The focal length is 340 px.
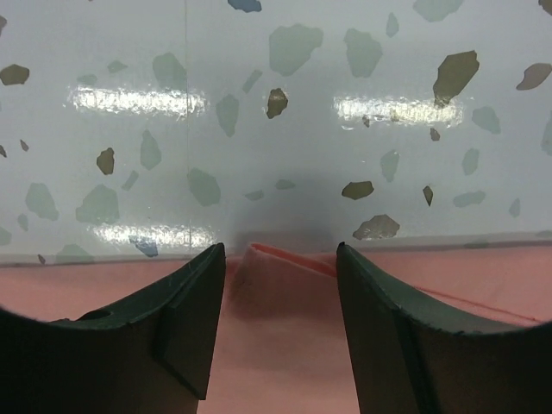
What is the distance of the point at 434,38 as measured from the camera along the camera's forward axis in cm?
13.5

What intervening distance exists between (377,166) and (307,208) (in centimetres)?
3.6

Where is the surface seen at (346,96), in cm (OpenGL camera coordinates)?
(2.7, 4.9, -14.2)

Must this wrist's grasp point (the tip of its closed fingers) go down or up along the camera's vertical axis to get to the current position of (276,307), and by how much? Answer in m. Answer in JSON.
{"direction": "down", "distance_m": 0.026}

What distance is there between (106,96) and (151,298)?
0.104 m

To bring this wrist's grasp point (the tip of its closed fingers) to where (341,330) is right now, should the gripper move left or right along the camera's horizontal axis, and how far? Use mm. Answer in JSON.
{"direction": "right", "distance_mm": 29}

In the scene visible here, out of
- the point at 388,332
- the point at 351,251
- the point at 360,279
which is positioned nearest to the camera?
the point at 388,332

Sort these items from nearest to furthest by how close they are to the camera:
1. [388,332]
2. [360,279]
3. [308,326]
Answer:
[388,332], [360,279], [308,326]

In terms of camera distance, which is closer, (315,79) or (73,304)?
(315,79)

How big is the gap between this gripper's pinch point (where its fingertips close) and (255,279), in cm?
1.8

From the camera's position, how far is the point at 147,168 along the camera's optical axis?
154 mm

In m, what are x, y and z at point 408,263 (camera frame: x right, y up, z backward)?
(0.056, -0.023, -0.151)

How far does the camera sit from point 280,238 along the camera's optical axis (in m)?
0.160

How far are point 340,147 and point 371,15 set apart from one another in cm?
5.3

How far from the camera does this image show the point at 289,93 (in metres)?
0.143

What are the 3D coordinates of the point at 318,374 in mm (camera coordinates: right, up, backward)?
(17, -77, -161)

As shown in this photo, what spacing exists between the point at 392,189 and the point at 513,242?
0.063 meters

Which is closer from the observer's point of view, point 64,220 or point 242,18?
point 242,18

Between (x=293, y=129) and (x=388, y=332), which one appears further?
(x=293, y=129)

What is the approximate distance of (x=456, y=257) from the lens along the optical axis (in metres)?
0.150

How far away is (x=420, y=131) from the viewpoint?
0.144m

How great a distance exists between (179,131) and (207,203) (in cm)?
3.4

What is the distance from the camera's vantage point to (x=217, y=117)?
0.147 metres

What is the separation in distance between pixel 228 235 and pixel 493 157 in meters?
0.123

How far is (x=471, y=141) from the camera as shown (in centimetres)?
14.4

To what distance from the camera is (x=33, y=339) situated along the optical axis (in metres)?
0.040

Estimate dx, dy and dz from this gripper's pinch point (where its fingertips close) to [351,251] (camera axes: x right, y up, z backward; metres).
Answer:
(0.028, 0.003, 0.018)
